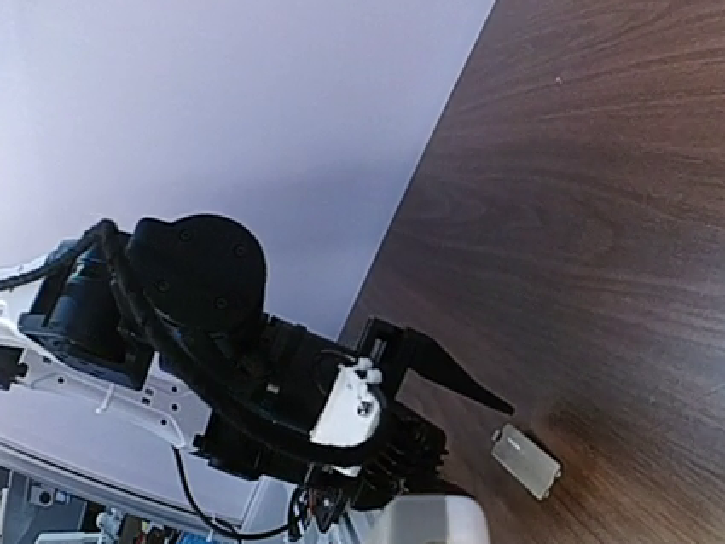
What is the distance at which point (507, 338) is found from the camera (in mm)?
403

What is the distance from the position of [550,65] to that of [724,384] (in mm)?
384

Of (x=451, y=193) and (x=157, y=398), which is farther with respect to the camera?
(x=451, y=193)

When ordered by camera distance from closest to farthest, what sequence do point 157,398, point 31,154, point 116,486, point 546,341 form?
point 546,341 → point 157,398 → point 31,154 → point 116,486

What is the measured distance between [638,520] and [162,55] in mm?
746

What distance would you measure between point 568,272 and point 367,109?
0.493 m

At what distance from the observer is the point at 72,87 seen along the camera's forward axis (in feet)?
2.266

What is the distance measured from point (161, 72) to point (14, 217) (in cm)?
28.0

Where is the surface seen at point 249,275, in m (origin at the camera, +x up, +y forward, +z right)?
(-0.001, 0.257, -0.050)

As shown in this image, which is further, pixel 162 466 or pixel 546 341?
pixel 162 466

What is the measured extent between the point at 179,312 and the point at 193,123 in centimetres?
56.0

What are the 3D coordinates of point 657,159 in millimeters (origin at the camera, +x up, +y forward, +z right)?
(72, 322, 181)

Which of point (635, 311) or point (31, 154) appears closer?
point (635, 311)

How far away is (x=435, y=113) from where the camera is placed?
80.7 centimetres

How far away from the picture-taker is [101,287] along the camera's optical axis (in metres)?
0.298

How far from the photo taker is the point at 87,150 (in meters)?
0.708

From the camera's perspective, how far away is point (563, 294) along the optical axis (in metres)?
0.363

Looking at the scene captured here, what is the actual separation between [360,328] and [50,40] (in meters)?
0.576

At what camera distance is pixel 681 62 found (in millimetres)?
332

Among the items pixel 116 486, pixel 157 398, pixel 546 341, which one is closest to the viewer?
pixel 546 341

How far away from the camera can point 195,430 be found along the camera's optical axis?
50.1 cm

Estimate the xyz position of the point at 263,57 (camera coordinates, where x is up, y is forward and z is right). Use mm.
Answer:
(292, 745, -136)

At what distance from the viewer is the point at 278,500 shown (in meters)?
0.720
